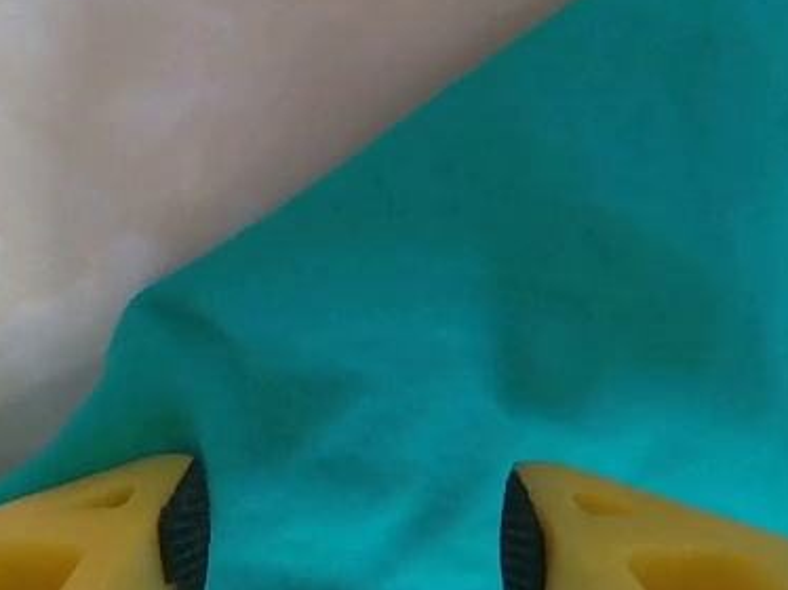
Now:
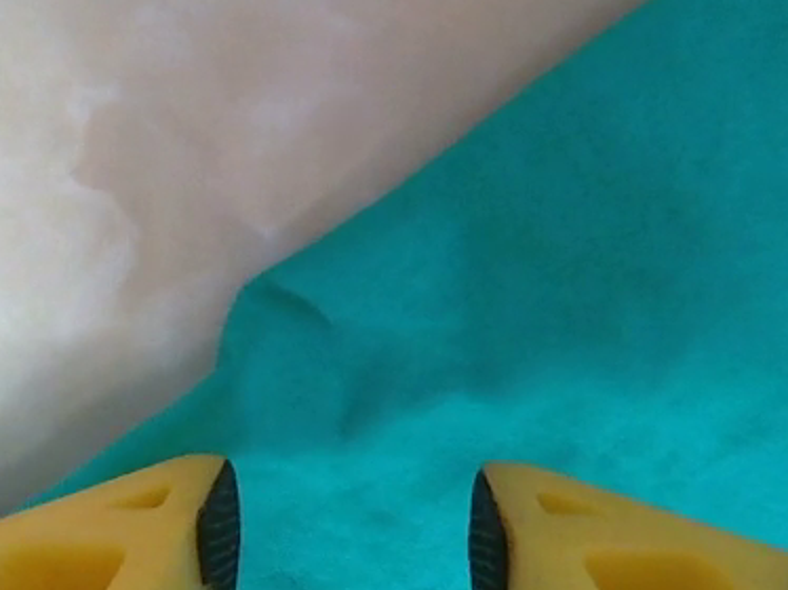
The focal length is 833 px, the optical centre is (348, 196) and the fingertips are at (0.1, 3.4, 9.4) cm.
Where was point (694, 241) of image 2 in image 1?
[612, 261]
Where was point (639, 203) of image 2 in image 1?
[555, 220]
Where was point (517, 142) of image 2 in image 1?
[426, 152]
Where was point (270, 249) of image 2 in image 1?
[149, 261]
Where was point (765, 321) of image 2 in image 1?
[688, 345]
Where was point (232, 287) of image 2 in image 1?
[115, 300]
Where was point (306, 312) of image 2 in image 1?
[195, 328]
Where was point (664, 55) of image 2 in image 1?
[578, 66]
